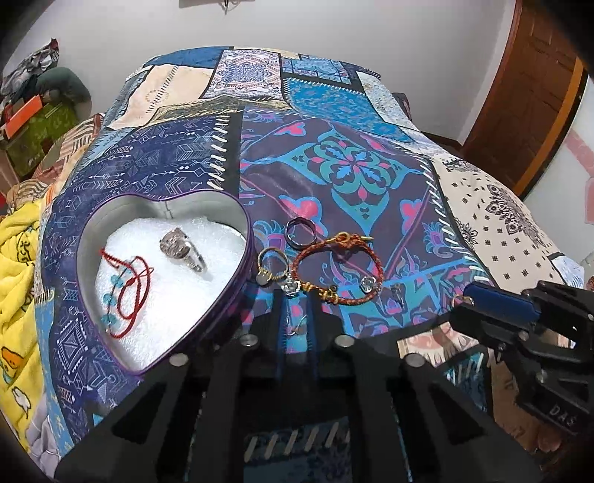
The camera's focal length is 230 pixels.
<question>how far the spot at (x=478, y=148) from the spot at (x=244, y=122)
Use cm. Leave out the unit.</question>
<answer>212.4</answer>
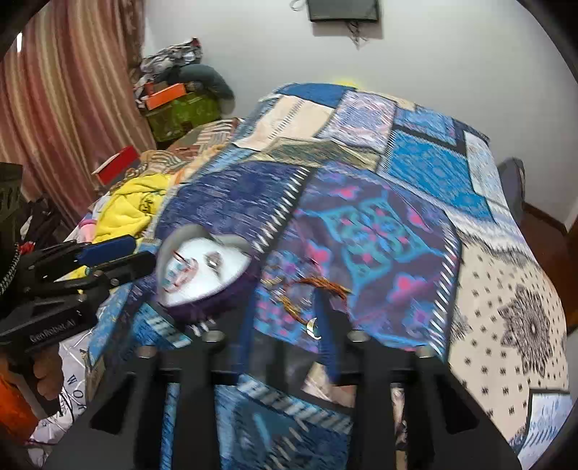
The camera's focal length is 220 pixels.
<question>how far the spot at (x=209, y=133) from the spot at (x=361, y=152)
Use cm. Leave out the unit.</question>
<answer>85.3</answer>
